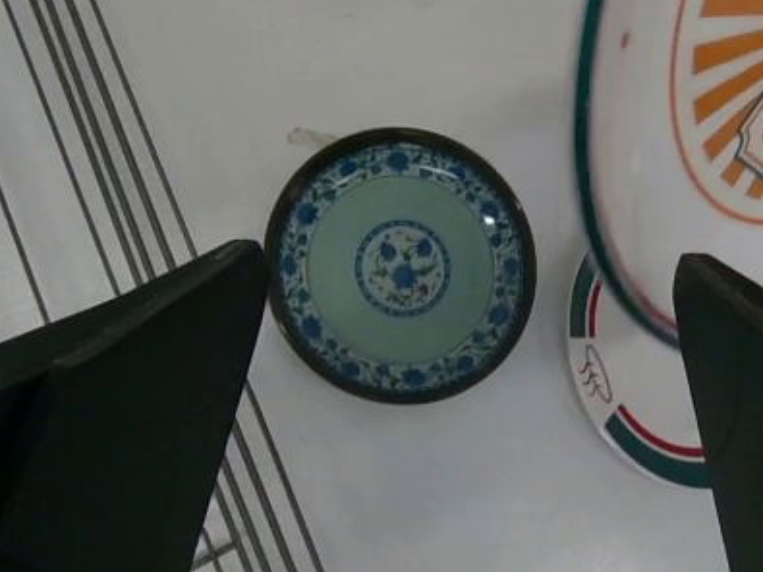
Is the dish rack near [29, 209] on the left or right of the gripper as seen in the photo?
From what I can see, left.

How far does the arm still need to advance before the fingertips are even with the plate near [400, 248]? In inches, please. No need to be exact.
6 inches forward.

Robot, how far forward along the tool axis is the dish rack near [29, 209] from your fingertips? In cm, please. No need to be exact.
I'd say 14 centimeters.

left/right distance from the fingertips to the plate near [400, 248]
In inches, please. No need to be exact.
Just about 2 inches left.

